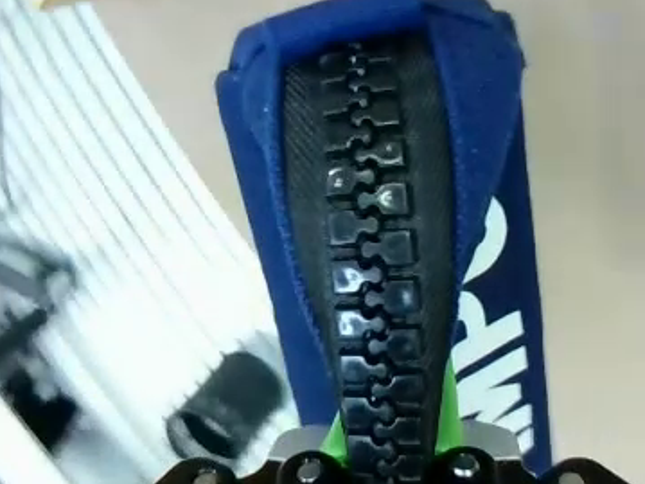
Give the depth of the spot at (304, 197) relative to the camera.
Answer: Depth: 10.5 cm.
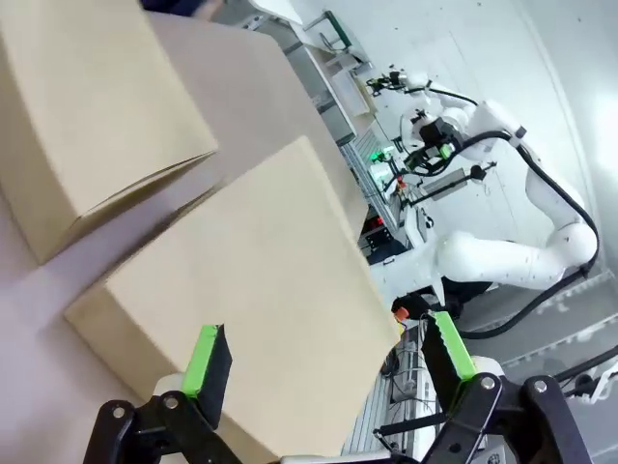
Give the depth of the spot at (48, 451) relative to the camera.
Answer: Depth: 15.7 cm.
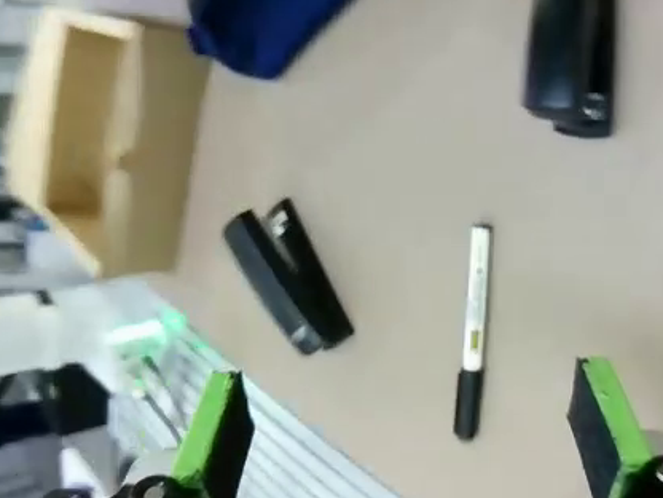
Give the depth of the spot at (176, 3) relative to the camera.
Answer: Depth: 55.5 cm.
